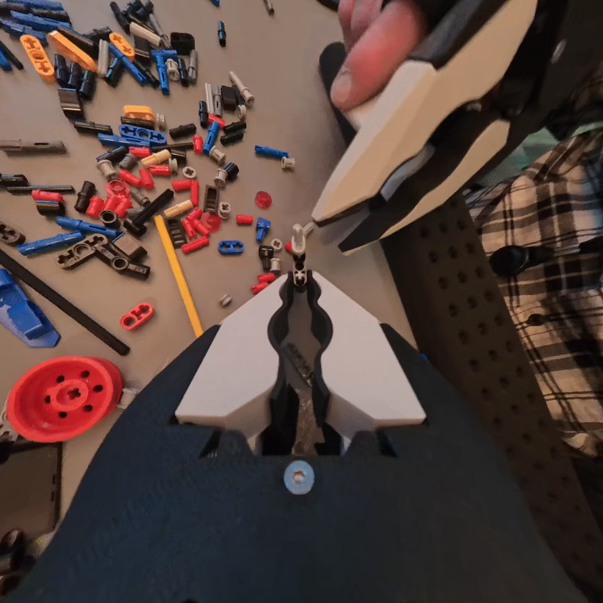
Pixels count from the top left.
Point column 57, row 218 is how far from the camera?
Answer: About 0.119 m from the camera.
Point column 285, row 602 is how far from the camera?
Answer: About 0.036 m from the camera.
Point column 51, row 199 is how far from the camera?
Answer: About 0.120 m from the camera.
Point column 408, row 46 is how far from the camera?
Answer: About 0.097 m from the camera.
Point column 7, row 152 is how far from the camera?
Answer: About 0.121 m from the camera.
